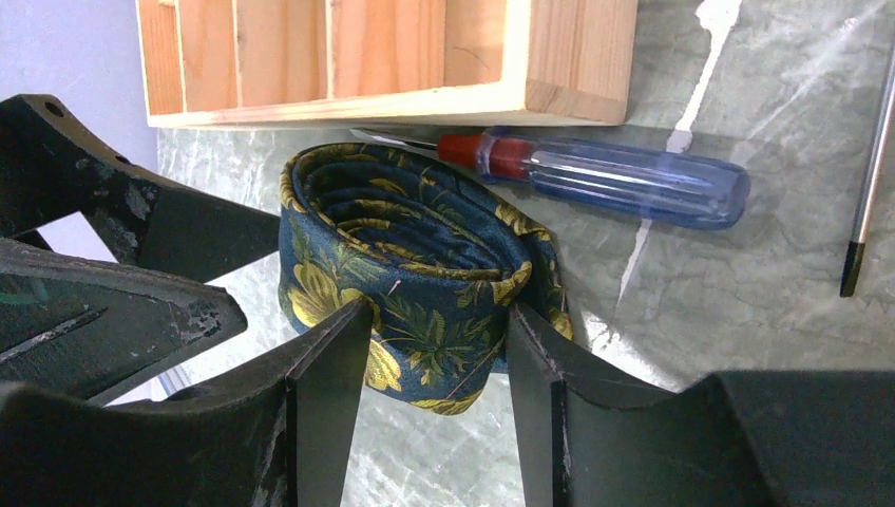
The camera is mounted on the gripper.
Input: How big is the gap between the gripper tips and the light wooden divided box at (422, 104)? A rough figure will do.
Output: 6 centimetres.
